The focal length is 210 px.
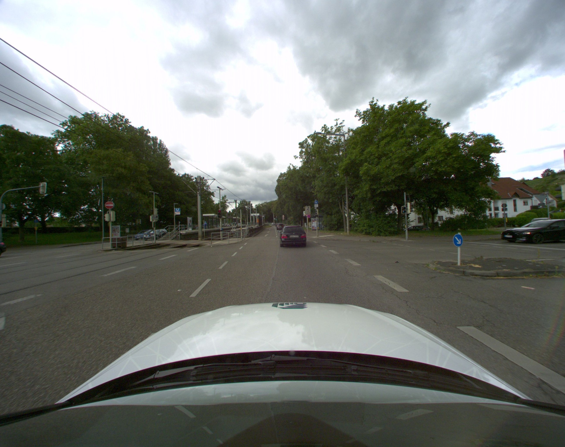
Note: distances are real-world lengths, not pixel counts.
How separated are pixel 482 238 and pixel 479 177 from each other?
4.89 metres

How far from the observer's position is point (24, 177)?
2652 cm

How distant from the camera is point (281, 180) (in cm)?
4867

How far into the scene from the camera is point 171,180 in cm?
4937

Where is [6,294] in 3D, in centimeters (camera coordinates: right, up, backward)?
(-632, -161, -477)

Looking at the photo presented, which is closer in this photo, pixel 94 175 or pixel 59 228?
pixel 94 175

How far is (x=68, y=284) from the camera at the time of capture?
18.1ft

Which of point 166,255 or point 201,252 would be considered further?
point 201,252

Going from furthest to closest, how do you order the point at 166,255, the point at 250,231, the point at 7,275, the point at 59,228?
1. the point at 59,228
2. the point at 250,231
3. the point at 166,255
4. the point at 7,275

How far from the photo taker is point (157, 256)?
10456mm

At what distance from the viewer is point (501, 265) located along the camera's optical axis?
21.0 feet

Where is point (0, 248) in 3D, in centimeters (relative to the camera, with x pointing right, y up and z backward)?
(-2060, -189, -1523)

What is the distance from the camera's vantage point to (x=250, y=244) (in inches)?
626

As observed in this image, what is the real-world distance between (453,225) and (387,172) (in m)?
12.6

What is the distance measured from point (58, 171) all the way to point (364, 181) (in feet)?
129

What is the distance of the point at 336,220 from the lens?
96.5ft

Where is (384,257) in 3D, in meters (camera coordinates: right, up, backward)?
(4.26, -1.51, -9.17)

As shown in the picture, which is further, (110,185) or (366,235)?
(110,185)

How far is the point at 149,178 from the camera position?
46.2 m

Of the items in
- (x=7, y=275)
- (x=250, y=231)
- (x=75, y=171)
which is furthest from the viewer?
(x=75, y=171)

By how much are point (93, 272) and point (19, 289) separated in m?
1.76

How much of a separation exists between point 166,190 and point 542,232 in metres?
55.0

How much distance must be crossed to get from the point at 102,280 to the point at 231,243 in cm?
1151
